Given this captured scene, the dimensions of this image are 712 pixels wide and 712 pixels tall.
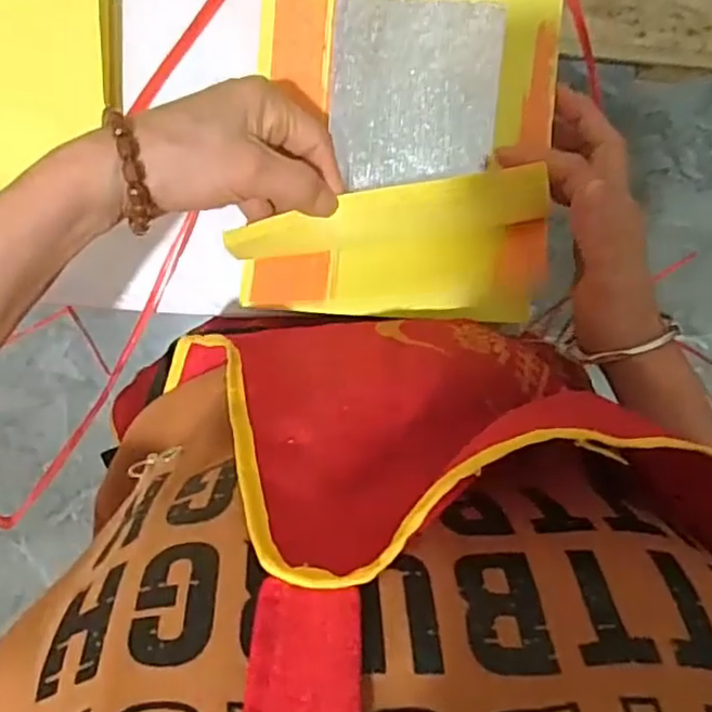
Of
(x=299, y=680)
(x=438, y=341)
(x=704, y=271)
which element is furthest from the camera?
(x=704, y=271)

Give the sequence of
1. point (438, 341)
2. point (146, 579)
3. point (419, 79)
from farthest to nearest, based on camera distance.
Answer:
point (419, 79)
point (438, 341)
point (146, 579)

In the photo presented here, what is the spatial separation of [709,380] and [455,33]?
47.72 inches

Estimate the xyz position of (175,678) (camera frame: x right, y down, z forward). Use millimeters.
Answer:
(-41, 73, 156)

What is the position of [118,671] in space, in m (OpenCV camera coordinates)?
(-0.055, 0.072, 0.157)

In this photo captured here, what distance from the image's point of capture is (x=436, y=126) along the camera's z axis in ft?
1.186

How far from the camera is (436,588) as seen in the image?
0.587ft

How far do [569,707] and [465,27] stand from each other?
31.9cm

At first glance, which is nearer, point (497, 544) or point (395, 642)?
point (395, 642)

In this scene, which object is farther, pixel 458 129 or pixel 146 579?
pixel 458 129

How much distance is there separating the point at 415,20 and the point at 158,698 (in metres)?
0.332

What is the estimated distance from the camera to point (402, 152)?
36.2 cm

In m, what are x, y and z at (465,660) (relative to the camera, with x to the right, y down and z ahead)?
(0.025, 0.071, 0.165)

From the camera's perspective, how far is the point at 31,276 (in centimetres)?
27.3

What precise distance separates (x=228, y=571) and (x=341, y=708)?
44 mm

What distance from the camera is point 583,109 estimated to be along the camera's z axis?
36.1 cm

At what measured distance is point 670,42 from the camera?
1.208 meters

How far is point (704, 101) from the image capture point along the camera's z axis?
130.3 cm

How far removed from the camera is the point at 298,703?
0.150m

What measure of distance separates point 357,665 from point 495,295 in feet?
0.803

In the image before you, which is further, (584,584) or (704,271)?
(704,271)

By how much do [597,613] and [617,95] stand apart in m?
1.270

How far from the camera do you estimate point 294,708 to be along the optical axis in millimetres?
149
